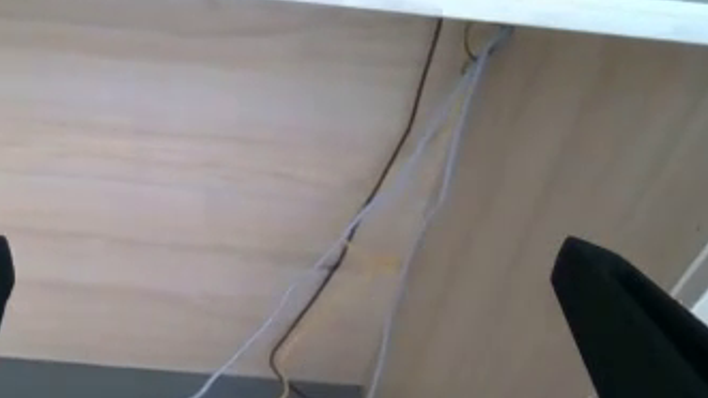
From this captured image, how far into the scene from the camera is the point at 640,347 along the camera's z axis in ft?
0.352

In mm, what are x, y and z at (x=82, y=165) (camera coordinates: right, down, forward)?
(-376, -47, 980)

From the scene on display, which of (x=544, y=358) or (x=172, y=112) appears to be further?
(x=172, y=112)

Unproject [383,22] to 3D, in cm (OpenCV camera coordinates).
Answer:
(3.2, -20.2, 89.4)

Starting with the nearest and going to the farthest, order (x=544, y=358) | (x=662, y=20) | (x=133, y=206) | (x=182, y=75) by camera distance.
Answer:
1. (x=662, y=20)
2. (x=544, y=358)
3. (x=182, y=75)
4. (x=133, y=206)

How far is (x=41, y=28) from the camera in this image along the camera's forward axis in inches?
33.56

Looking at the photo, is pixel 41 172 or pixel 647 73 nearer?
pixel 647 73

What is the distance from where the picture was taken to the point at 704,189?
505 mm

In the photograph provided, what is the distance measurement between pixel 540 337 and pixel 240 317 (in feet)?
2.051

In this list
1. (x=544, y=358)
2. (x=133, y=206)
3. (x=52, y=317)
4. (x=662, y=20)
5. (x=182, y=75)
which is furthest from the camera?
(x=52, y=317)

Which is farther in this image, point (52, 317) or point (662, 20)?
point (52, 317)

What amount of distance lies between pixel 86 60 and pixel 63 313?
1.607ft

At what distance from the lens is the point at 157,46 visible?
88.1 cm

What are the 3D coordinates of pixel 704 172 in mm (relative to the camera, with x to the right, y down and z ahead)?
(220, -14, 509)

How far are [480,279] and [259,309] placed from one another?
1.514 feet

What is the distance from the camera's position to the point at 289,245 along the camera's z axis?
3.620ft

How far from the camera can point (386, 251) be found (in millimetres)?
1119

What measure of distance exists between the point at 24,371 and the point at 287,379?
1.577 ft

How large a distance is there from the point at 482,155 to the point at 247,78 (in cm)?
29.9

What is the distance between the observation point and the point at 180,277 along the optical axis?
1131 mm

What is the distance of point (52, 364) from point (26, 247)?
0.283 metres

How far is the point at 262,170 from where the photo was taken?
1.009m

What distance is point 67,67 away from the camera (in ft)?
2.914
